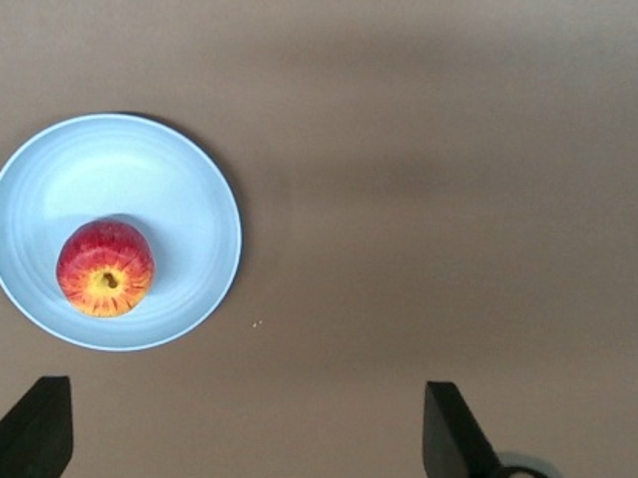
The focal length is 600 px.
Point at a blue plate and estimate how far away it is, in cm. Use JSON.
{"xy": [125, 167], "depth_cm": 47.8}
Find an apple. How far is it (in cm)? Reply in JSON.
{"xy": [105, 267], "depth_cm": 43.6}
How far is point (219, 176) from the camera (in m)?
0.46
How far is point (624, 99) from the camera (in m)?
0.51
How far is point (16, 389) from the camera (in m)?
0.53
